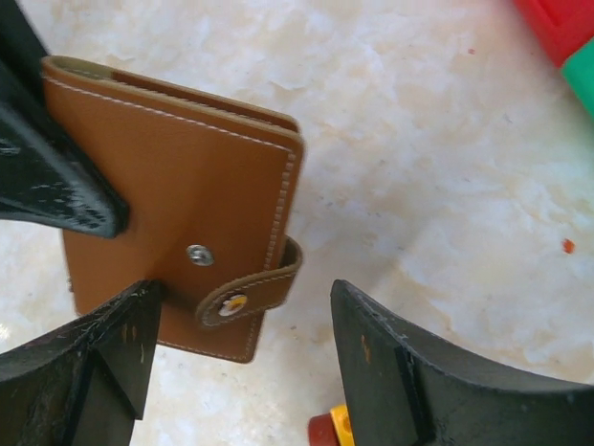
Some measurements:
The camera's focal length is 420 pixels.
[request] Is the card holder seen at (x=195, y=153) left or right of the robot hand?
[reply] Left
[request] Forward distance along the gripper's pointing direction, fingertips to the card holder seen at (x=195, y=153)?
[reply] 0.008 metres
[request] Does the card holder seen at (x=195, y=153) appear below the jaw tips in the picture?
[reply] No
